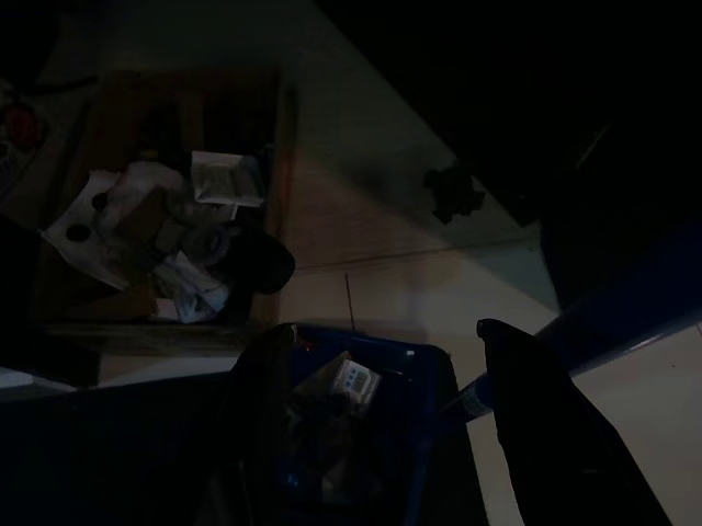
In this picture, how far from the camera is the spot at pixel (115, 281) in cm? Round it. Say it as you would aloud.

sixty-one centimetres

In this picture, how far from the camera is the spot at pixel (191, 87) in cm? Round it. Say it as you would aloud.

seventy-seven centimetres

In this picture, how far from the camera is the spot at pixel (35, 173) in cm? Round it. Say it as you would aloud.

ninety centimetres

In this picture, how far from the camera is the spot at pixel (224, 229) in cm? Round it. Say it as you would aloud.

sixty-one centimetres

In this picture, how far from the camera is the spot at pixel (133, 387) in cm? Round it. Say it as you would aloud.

seventy-three centimetres

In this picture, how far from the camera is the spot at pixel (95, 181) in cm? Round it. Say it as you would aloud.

sixty-seven centimetres

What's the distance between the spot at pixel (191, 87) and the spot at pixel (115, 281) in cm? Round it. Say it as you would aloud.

thirty-six centimetres

